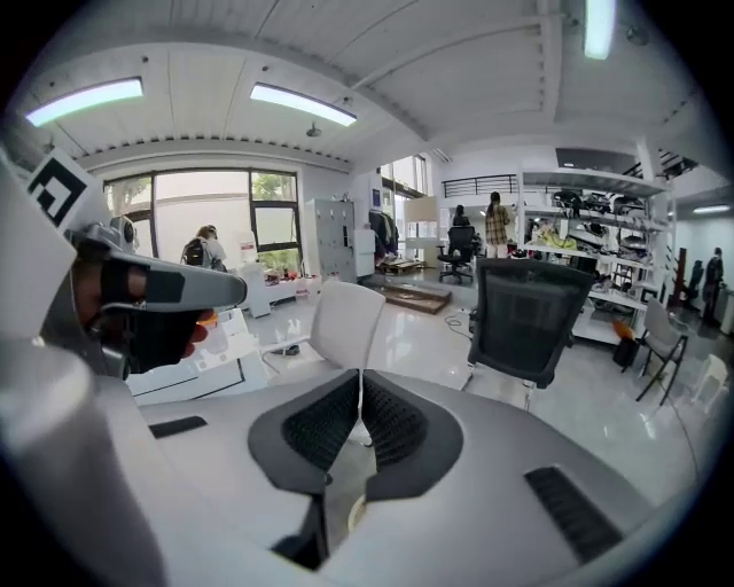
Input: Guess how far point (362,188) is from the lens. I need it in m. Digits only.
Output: 4.05
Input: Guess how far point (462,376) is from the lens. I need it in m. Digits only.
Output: 1.20
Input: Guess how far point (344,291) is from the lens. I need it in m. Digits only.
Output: 0.78
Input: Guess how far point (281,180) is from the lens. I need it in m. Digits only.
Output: 2.94
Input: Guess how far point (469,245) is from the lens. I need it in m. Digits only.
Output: 2.76
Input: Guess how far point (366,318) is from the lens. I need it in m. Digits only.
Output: 0.63
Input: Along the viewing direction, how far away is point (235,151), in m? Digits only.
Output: 1.93
